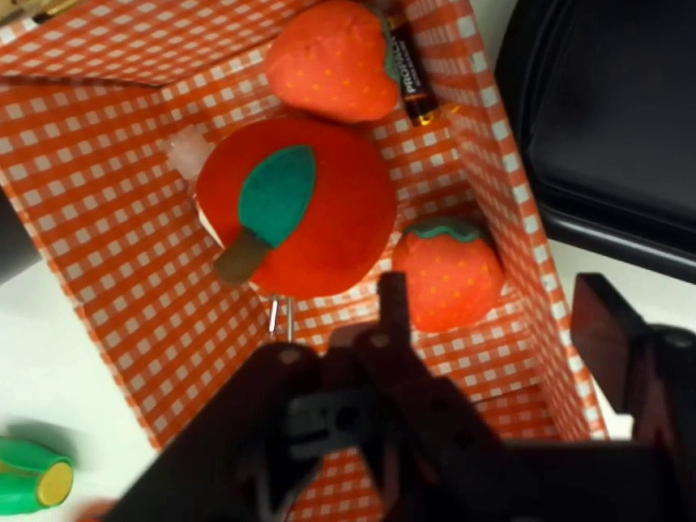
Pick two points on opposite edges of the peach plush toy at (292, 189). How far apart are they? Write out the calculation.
Real size: about 7.5 cm
Opposite edges: (274, 118), (321, 297)
Apparent size = sqrt((321 - 274)^2 + (297 - 118)^2) = 185 px
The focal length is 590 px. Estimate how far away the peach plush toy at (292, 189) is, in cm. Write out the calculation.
Distance = focal length * real size / apparent size = 590 * 7.5 / 185 = 23.9 cm
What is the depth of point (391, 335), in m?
0.127
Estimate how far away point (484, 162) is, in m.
0.213
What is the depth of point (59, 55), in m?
0.228
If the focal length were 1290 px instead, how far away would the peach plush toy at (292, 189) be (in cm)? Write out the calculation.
Distance = focal length * real size / apparent size = 1290 * 7.5 / 185 = 52.3 cm
